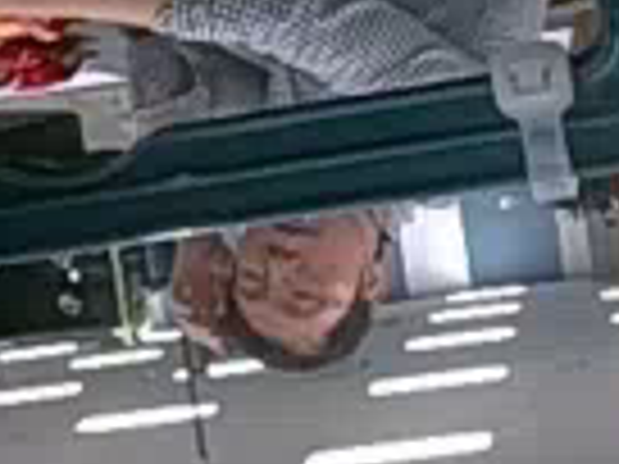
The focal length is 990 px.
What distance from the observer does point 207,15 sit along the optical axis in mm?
1018

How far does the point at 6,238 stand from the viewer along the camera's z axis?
130 millimetres

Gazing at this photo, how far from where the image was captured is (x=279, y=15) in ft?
3.404

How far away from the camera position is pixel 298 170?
116 mm

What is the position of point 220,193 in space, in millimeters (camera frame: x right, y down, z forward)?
(-9, -4, 120)

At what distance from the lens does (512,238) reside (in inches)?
209.52

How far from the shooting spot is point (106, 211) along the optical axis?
4.92 inches

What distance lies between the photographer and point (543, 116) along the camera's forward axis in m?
0.103

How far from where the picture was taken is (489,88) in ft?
0.354

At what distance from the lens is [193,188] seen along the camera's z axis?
0.121 meters
